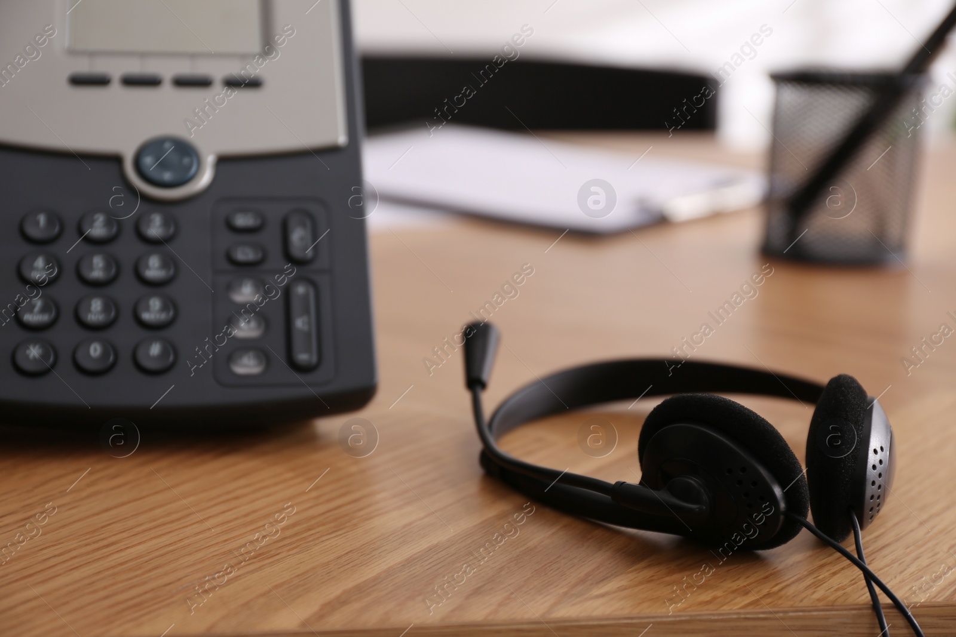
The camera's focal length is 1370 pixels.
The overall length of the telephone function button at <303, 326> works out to 3 cm.
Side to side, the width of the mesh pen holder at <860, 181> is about 7 cm.
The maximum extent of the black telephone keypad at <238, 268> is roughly 10 cm.
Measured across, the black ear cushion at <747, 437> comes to 5 cm.
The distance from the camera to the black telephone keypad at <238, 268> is 46 cm.
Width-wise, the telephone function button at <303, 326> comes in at 1 cm.
